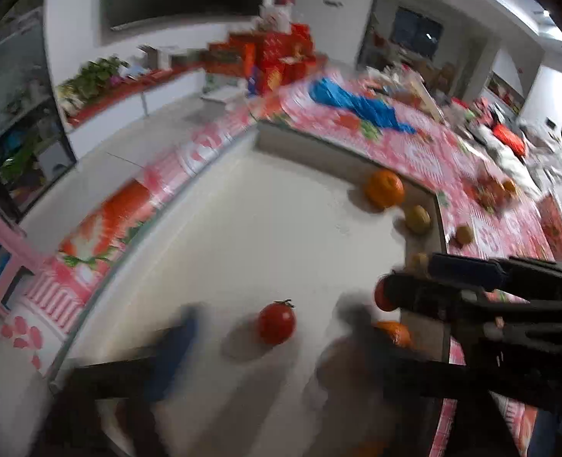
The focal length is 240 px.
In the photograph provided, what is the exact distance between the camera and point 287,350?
0.130m

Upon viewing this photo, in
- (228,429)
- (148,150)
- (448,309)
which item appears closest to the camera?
(448,309)

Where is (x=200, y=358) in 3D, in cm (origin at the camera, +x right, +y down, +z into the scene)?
(-4.8, 7.6, 11.8)

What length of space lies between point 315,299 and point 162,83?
1.683m

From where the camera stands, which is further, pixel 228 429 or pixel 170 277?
pixel 170 277

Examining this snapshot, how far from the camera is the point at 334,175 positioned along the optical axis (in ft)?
0.803

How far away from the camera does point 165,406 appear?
9.5cm

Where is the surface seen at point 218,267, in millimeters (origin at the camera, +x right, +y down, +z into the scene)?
(-43, 27, 160)

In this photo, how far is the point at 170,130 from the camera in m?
1.244

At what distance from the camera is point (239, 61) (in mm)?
1392

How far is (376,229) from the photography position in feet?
0.679

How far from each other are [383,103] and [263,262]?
0.434m

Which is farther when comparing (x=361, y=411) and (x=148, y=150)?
(x=148, y=150)

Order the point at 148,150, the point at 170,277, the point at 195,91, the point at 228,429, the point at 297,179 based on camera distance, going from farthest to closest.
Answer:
the point at 195,91
the point at 148,150
the point at 297,179
the point at 170,277
the point at 228,429

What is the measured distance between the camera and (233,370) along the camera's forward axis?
0.386 ft

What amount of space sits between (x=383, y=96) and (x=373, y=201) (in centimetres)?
50.9

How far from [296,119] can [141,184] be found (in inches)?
9.89

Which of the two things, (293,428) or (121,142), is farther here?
(121,142)

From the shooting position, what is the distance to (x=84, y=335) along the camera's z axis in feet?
0.292

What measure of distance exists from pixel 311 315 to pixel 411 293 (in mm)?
74

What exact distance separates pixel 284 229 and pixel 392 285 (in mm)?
104

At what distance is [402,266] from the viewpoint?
18.5cm

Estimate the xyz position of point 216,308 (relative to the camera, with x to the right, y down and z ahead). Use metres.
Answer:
(-0.041, 0.050, 0.140)
